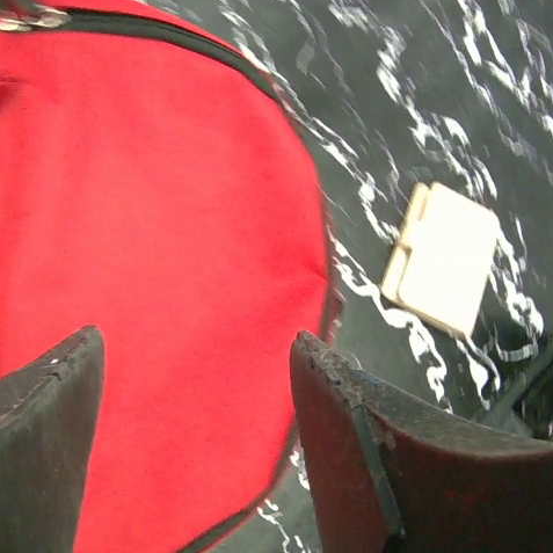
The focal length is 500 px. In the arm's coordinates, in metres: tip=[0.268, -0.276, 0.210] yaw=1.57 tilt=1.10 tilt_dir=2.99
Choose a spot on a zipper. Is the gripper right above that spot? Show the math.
Zipper: pixel (80, 20)
Spot straight below the gripper: (135, 356)
Offset right in the image: about -0.037 m
Offset up in the image: about 0.182 m
Image right, in the arm's axes = (cos(yaw), sin(yaw)) = (cos(1.57), sin(1.57)) = (0.001, 1.000)
Image up, in the arm's axes = (-sin(yaw), cos(yaw)) = (-1.000, 0.001)
Move = offset right * image right + offset up * image up = -0.037 * (0.001, 1.000) + 0.182 * (-1.000, 0.001) = (-0.182, -0.037) m
New position = tip + move = (0.268, -0.276) + (-0.182, -0.037) = (0.086, -0.313) m
Distance to move = sqrt((-0.182)^2 + (-0.037)^2) = 0.186 m
Lined up (within 0.02 m)? 0.186 >= 0.02, so no
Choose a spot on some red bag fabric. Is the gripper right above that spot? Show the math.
Red bag fabric: pixel (12, 193)
Spot straight below the gripper: (135, 356)
Offset right in the image: about -0.066 m
Offset up in the image: about 0.084 m
Image right, in the arm's axes = (cos(yaw), sin(yaw)) = (cos(1.57), sin(1.57)) = (0.001, 1.000)
Image up, in the arm's axes = (-sin(yaw), cos(yaw)) = (-1.000, 0.001)
Move = offset right * image right + offset up * image up = -0.066 * (0.001, 1.000) + 0.084 * (-1.000, 0.001) = (-0.084, -0.066) m
New position = tip + move = (0.268, -0.276) + (-0.084, -0.066) = (0.184, -0.342) m
Distance to move = sqrt((-0.084)^2 + (-0.066)^2) = 0.107 m
Lined up (within 0.02 m)? 0.107 >= 0.02, so no
